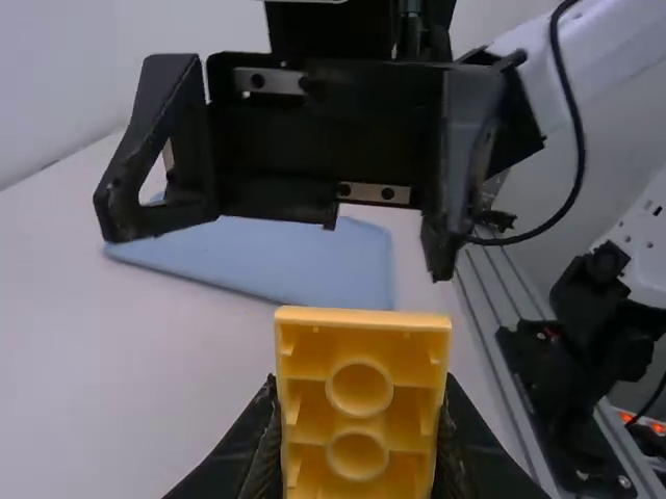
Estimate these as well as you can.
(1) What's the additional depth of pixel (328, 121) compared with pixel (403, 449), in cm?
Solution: 9.0 cm.
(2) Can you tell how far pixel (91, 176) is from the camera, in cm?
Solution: 64.5 cm.
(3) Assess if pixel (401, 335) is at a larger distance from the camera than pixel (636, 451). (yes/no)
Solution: No.
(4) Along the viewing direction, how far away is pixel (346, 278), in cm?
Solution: 59.3 cm.
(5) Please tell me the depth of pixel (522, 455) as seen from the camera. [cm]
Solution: 40.4 cm.
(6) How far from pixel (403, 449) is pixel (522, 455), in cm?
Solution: 40.1 cm.
